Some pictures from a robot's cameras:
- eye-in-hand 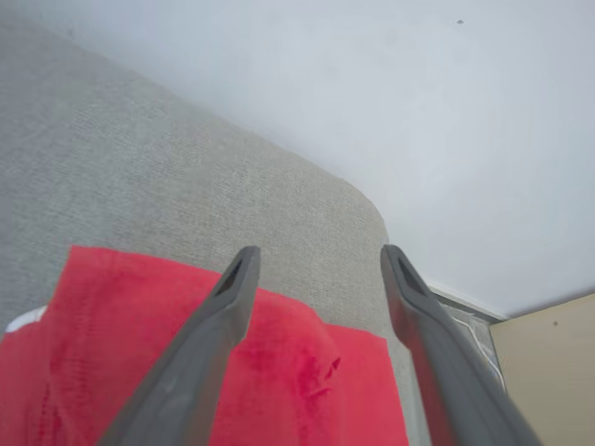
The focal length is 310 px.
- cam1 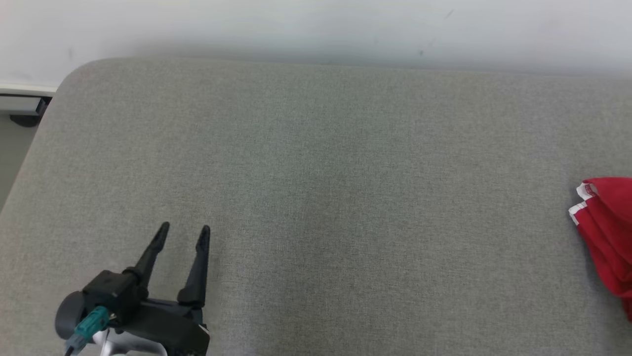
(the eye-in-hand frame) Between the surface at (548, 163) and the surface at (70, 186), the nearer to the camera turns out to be the surface at (70, 186).
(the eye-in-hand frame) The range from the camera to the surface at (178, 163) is 27cm.
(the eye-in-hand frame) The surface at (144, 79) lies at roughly 31cm from the camera.
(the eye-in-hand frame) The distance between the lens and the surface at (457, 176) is 52cm.
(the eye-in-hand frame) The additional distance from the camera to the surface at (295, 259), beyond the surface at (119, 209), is 6cm.
